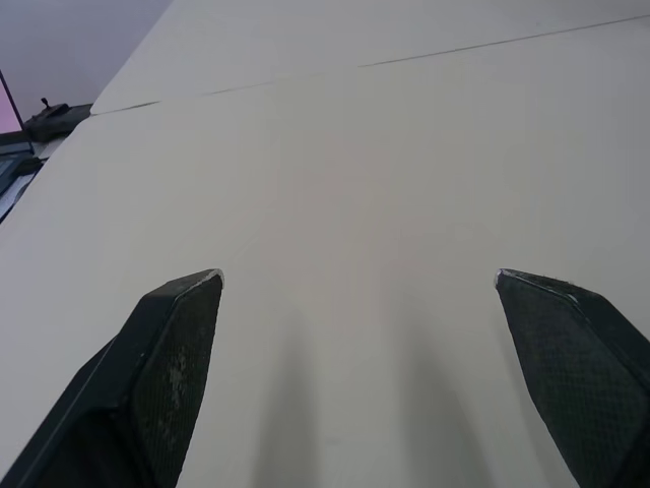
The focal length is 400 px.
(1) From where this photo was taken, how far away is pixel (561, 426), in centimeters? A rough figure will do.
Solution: about 7 cm
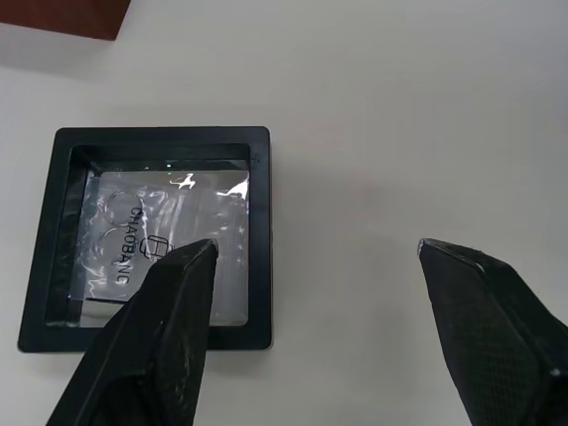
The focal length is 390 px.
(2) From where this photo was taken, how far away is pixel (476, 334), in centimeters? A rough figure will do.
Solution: about 7 cm
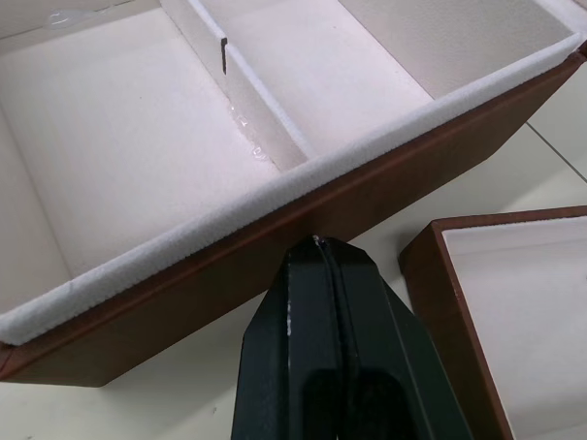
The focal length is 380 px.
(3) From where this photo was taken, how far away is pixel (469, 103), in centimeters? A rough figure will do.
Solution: about 9 cm
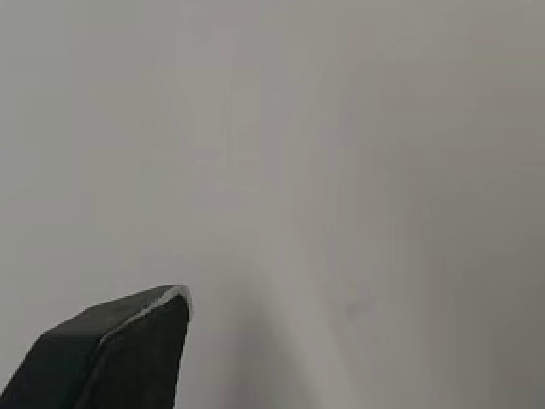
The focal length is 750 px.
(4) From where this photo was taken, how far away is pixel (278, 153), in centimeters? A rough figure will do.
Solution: about 14 cm
